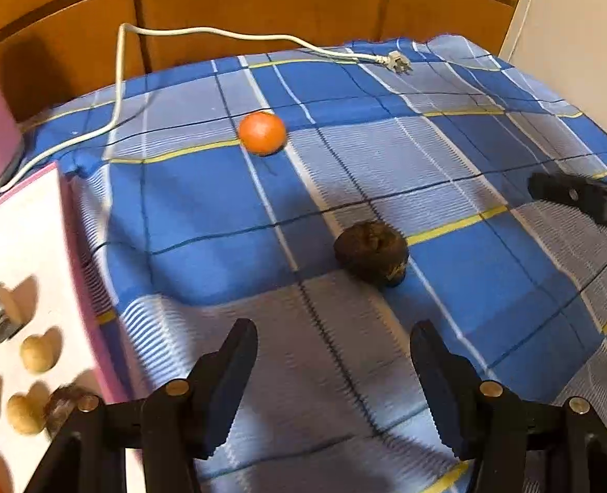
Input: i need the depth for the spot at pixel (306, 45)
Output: Roughly 39cm.
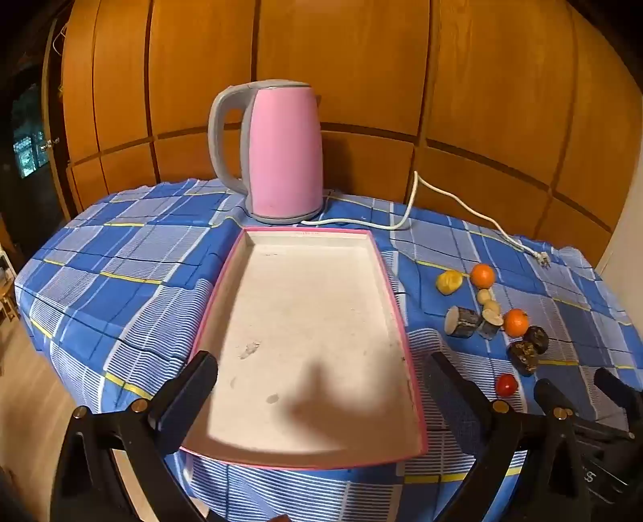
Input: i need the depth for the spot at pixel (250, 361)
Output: Roughly 22cm.
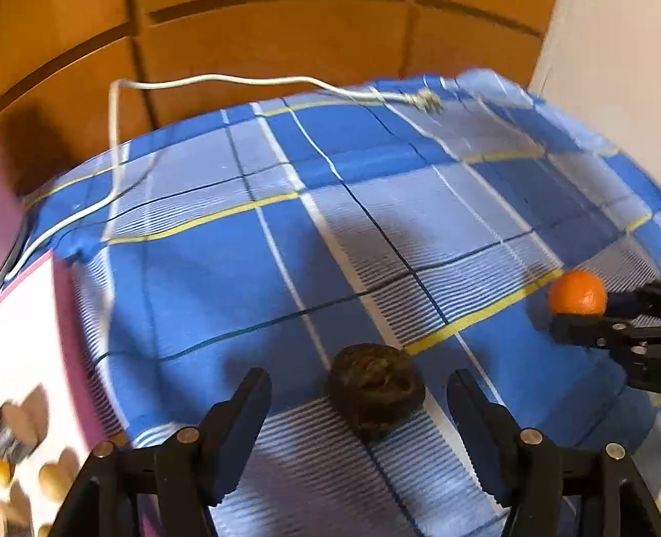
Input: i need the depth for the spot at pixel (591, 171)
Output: Roughly 34cm.
